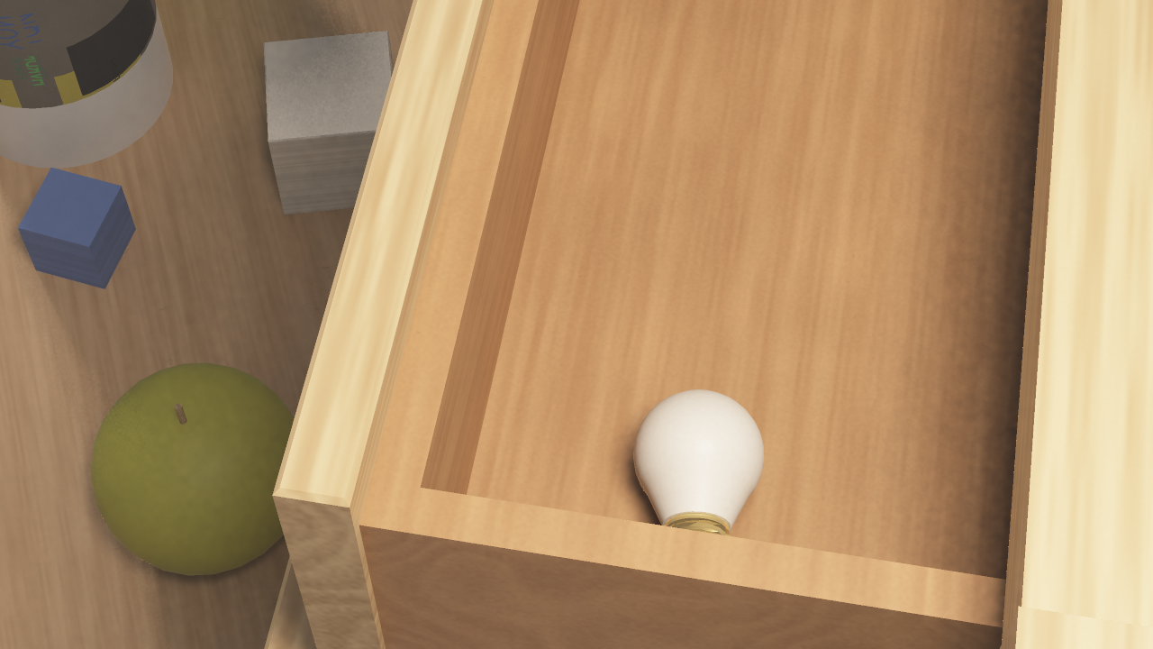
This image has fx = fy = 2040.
The estimated depth of the block at <77, 227> from the camera is 78.4 centimeters.
The bulb at <698, 460> sits 35.3 centimeters from the camera.
In this image, the depth of the spot at pixel <535, 439> is roughly 38.0 centimeters.
